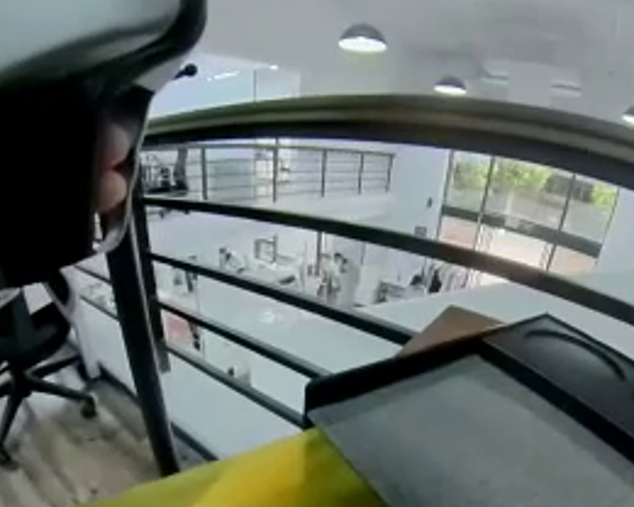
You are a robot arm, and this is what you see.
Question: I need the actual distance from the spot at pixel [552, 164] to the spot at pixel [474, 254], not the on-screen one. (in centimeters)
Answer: 18.6 centimeters.

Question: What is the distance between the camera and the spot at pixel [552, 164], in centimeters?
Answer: 51.0 centimeters.

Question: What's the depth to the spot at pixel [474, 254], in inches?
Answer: 24.4 inches.

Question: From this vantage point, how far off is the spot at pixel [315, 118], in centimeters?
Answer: 70.6 centimeters.

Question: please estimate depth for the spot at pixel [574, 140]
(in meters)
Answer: 0.476 meters.

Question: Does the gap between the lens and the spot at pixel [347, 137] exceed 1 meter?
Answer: No.

